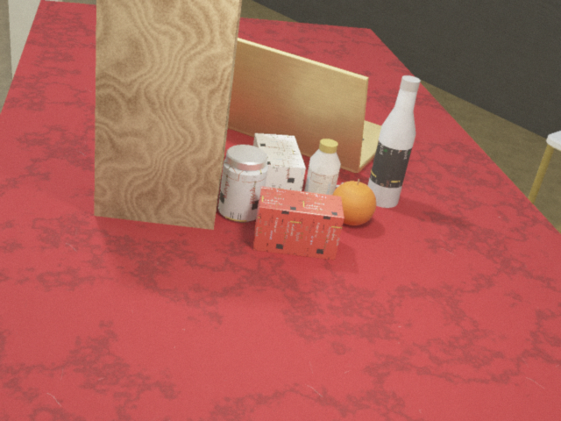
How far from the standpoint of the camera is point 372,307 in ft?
3.323

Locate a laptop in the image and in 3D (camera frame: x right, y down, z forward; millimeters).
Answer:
(301, 103), at (40, -197, 1317)

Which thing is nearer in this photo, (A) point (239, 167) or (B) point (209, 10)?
(B) point (209, 10)

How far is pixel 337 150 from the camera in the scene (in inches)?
53.20

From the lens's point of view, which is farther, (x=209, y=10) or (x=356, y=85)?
(x=356, y=85)

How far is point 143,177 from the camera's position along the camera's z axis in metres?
1.080

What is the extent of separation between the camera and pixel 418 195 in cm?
133.0

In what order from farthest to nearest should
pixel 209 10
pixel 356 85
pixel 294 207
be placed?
pixel 356 85 > pixel 294 207 > pixel 209 10

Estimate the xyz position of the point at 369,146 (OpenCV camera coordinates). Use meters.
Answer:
(0.182, -0.132, 1.460)

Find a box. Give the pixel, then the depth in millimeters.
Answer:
(281, 161), 1216 millimeters

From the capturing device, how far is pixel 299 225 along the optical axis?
1.070m

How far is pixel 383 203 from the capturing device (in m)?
1.266

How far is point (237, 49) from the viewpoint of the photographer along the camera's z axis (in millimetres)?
1304

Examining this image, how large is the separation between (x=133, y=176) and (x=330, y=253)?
1.059 ft

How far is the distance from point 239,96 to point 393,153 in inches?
13.51

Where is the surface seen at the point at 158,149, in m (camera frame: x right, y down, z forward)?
(-0.181, -0.090, 1.056)

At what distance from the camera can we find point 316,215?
3.481 ft

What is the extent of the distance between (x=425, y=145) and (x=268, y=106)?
1.250 ft

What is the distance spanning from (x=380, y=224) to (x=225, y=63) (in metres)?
0.407
